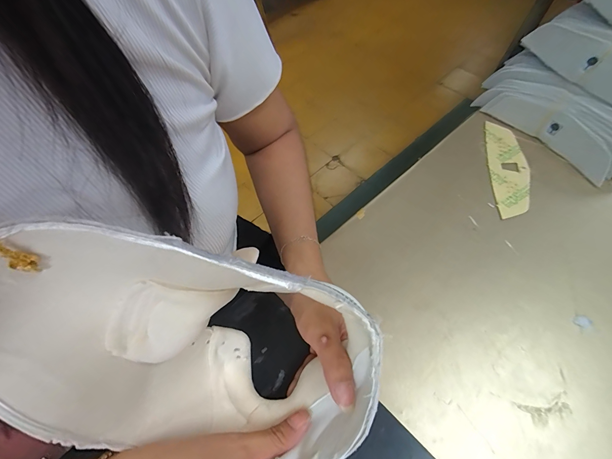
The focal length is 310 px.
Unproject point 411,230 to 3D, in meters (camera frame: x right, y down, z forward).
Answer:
(0.141, 0.001, 0.407)

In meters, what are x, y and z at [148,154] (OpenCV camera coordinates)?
(-0.092, -0.044, 0.180)

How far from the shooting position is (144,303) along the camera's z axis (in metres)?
0.191

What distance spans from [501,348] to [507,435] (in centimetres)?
8.0

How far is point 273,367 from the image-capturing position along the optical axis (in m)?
0.315

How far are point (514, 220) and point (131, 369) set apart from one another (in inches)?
17.89

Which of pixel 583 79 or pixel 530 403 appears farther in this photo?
pixel 583 79

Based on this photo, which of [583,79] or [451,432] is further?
[583,79]

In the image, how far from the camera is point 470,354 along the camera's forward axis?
32.5 cm

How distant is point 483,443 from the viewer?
0.287 metres

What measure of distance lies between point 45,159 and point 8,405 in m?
0.125

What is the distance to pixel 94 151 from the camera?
0.567 ft

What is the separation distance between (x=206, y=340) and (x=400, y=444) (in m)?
0.195

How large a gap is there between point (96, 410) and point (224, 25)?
0.254m

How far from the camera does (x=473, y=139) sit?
0.491m

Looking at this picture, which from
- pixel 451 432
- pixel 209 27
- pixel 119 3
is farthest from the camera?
pixel 451 432

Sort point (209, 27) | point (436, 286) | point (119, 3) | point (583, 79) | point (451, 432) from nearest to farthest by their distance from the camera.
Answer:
point (119, 3) < point (209, 27) < point (451, 432) < point (436, 286) < point (583, 79)

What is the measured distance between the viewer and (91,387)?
0.181 meters

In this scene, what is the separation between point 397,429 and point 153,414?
207mm

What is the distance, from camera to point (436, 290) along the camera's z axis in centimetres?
36.0

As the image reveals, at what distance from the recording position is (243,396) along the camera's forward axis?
263mm

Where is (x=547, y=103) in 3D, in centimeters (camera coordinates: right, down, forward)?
(35.1, -18.4, 44.4)

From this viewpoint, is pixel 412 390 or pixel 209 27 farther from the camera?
pixel 412 390
